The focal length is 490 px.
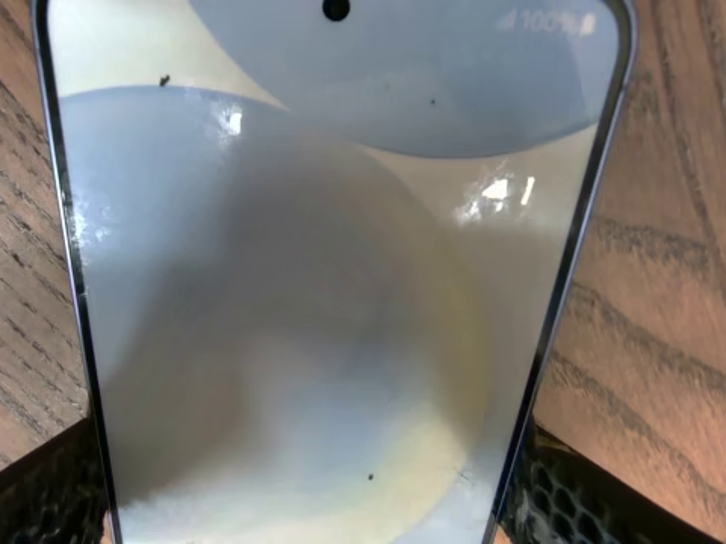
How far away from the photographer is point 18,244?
0.249 feet

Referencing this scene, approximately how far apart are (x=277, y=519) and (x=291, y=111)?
74mm

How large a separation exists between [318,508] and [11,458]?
0.208ft

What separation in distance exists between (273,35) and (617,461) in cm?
10.6

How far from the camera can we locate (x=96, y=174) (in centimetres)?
6.6

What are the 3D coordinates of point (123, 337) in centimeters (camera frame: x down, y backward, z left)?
(1.1, -7.5, 3.8)

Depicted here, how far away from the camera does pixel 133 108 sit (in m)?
0.06

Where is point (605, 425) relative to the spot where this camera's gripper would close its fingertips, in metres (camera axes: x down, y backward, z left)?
(-0.003, -0.008, -0.059)

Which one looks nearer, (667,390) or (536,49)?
(536,49)

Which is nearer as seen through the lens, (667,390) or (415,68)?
(415,68)

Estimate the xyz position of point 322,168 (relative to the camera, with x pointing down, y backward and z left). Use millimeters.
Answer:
(-15, -69, 6)

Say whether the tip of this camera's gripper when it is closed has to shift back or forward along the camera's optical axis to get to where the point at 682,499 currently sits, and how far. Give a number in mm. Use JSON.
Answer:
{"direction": "forward", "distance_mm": 19}

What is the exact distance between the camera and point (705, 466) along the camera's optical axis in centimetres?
11.0

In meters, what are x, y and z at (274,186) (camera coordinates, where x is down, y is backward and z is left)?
(-0.012, -0.070, 0.013)

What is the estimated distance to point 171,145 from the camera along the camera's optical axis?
0.07 meters

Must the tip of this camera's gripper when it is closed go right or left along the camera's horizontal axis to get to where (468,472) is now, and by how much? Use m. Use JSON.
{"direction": "right", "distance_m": 0.029}

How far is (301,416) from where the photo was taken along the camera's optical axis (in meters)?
0.08

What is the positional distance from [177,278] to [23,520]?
0.127 ft

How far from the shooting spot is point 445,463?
0.295 feet

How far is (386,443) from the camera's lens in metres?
0.09

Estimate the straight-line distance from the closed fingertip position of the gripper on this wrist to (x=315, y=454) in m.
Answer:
0.008

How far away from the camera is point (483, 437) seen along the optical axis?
0.09 metres

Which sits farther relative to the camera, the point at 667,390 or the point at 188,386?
the point at 667,390

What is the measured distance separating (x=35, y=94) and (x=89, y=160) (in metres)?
0.01

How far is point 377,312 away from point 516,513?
0.05 meters
